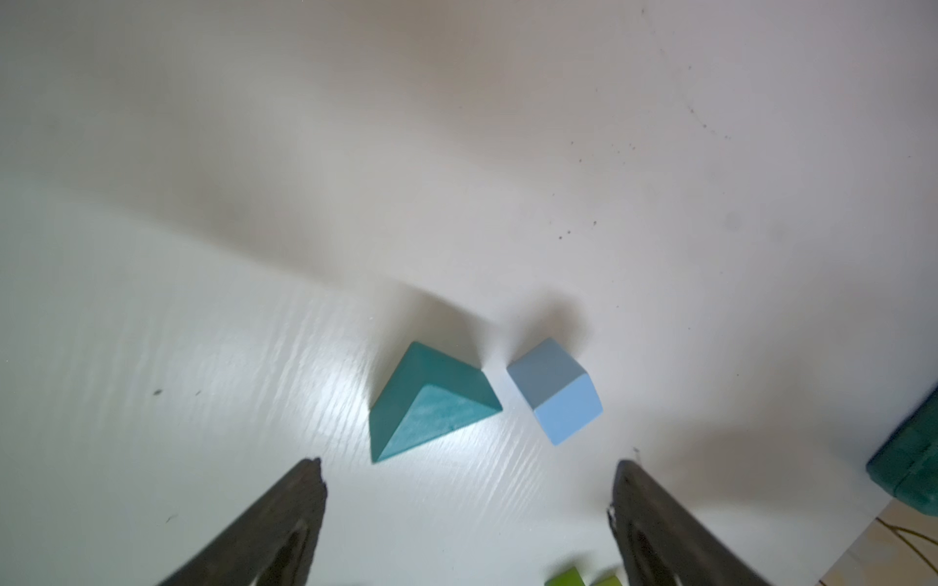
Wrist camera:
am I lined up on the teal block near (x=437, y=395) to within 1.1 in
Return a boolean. True
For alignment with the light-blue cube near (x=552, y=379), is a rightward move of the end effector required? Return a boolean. True
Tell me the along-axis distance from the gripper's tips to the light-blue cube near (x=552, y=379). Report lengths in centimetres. 5.5 cm along the approach axis.
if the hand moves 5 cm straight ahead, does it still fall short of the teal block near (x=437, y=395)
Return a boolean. False
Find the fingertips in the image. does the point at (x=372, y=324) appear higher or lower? The point at (x=372, y=324) is higher in the image.
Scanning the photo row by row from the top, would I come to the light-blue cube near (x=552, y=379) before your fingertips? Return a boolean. True.
